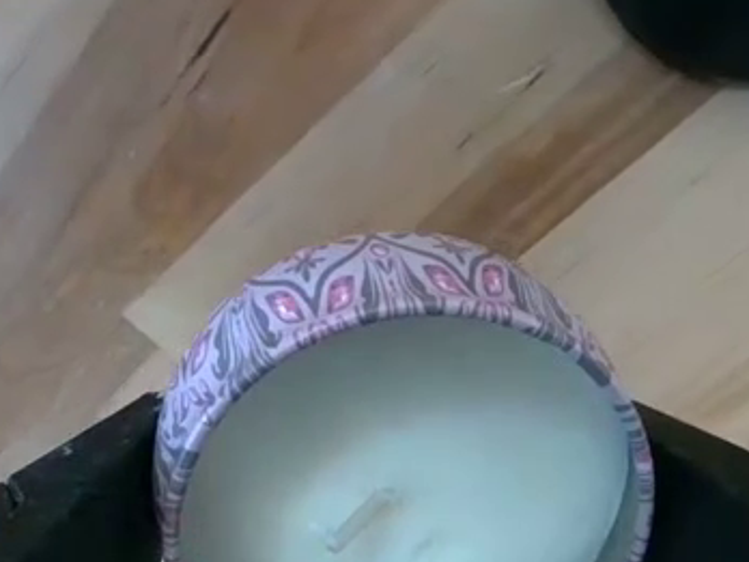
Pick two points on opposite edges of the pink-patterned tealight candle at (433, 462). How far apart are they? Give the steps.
True size ≈ 5.9 cm
Edges: (153, 462), (651, 462)
Size in the image = 651 − 153 = 498 px
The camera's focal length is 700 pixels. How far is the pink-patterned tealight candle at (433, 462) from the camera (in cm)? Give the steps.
Depth = focal length × true size / size in the image = 700 × 5.9 / 498 = 8.3 cm
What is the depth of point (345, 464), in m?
0.085
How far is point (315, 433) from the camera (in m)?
0.083
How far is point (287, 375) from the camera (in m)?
0.079
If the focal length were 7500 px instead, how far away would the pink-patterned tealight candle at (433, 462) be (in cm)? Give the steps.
Depth = focal length × true size / size in the image = 7500 × 5.9 / 498 = 88.9 cm
